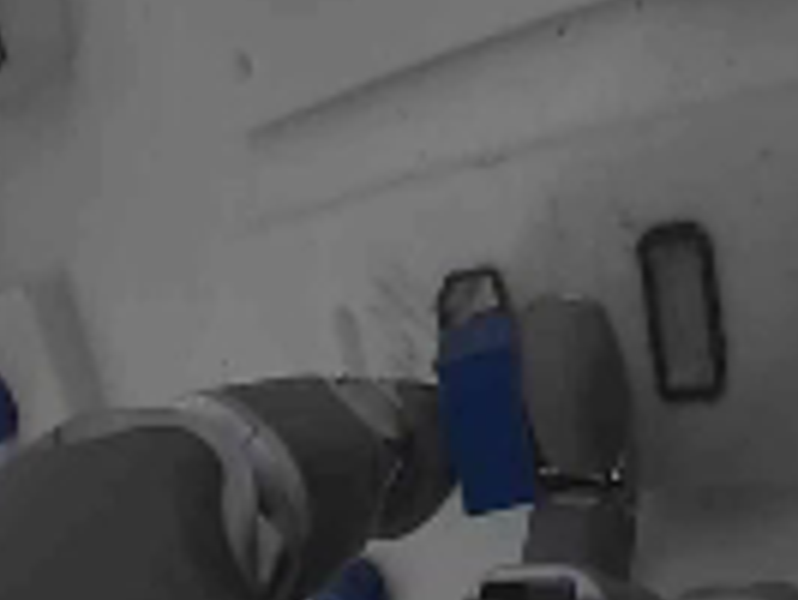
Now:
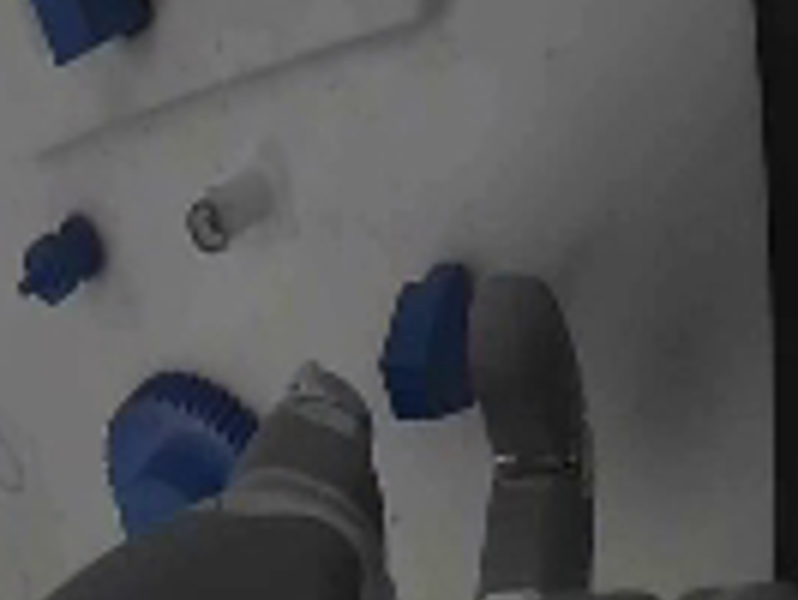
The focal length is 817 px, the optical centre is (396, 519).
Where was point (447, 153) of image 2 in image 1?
out of view
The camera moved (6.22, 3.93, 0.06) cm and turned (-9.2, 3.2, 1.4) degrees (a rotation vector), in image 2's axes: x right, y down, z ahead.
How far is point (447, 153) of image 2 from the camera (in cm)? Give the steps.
Match in image 1: out of view, so can't triangulate
Depth by eye ~ 14.3 cm
